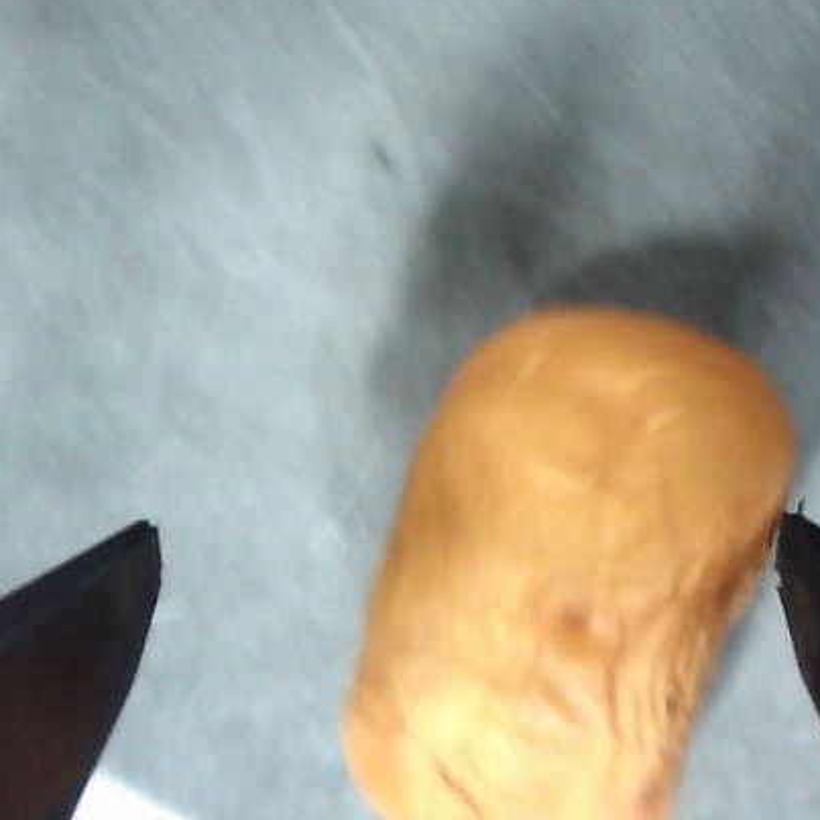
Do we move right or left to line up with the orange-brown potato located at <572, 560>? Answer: right
